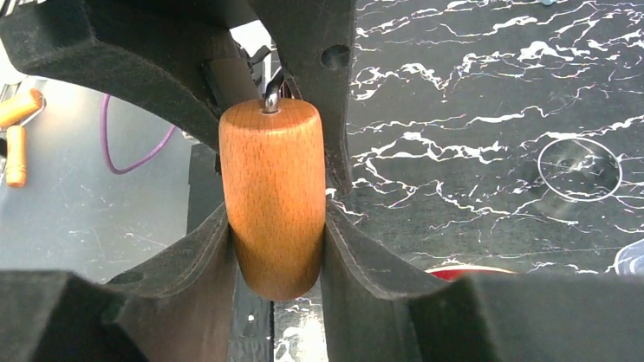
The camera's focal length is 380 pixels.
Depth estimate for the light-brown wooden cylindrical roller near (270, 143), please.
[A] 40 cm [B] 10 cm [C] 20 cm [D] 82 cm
[B]

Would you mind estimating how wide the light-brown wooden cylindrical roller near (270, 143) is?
3 cm

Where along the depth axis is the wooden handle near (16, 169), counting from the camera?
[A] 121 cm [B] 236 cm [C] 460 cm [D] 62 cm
[D]

